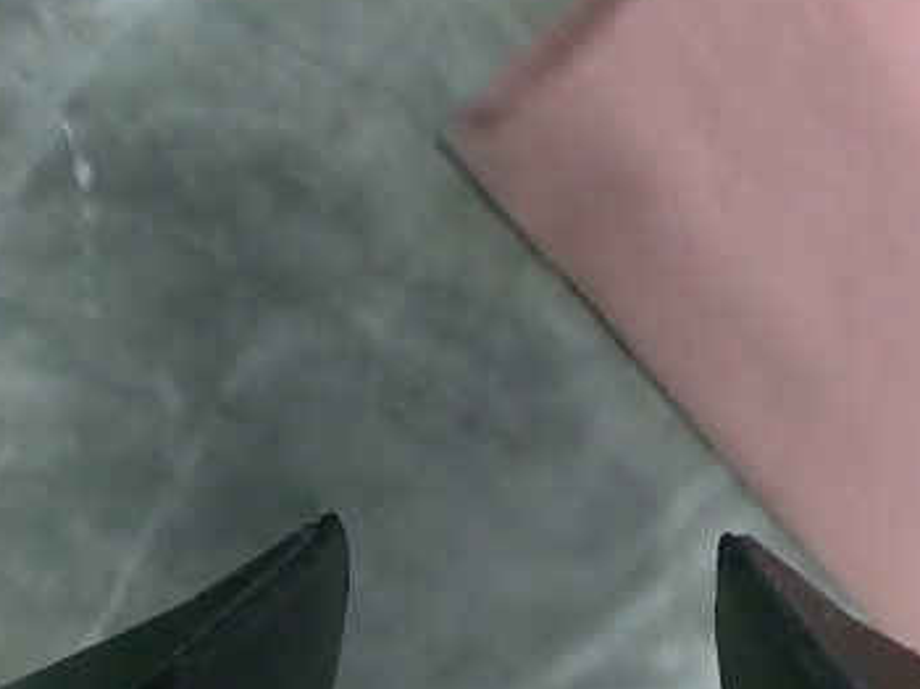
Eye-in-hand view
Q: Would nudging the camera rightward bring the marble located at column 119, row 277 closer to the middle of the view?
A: no
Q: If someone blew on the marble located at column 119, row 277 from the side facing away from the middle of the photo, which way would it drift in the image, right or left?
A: right
